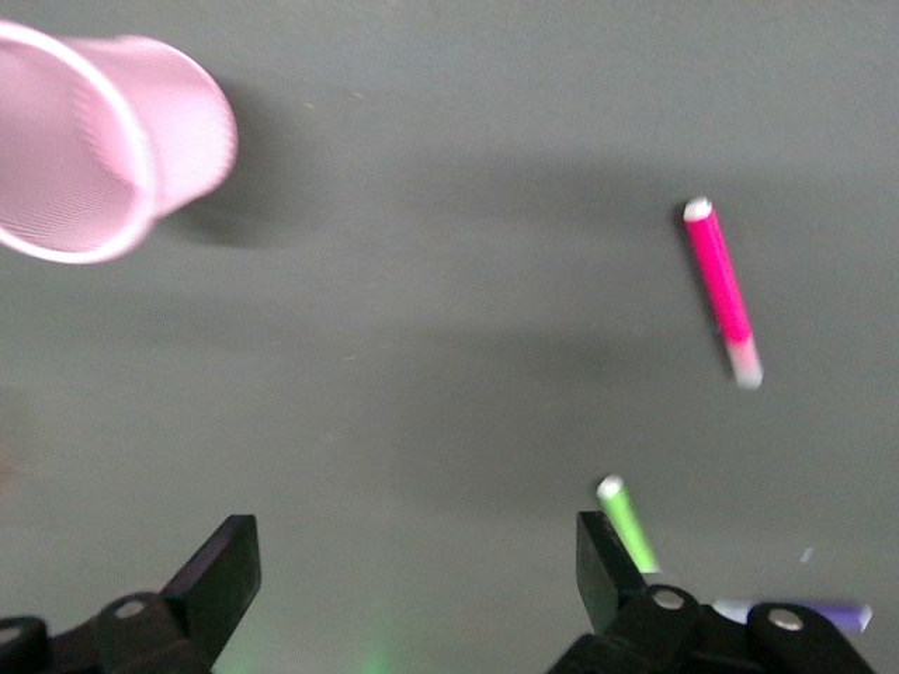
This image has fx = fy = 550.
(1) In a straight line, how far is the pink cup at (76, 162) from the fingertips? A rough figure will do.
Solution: 27 centimetres.
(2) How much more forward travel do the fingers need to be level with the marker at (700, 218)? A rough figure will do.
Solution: 15 centimetres.
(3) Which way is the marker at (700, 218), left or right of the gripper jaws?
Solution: Right.
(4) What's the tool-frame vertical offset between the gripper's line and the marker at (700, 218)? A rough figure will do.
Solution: Up: 12 centimetres.
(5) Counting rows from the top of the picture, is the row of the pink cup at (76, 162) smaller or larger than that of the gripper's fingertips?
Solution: Smaller.
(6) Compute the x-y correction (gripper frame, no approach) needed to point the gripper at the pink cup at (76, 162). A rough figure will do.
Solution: Left: 19 centimetres, up: 15 centimetres.
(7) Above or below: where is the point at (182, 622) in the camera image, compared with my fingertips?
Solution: Below.
